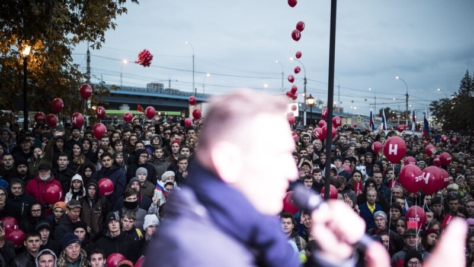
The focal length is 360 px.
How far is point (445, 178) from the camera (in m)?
6.73
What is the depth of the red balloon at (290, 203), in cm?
473.0
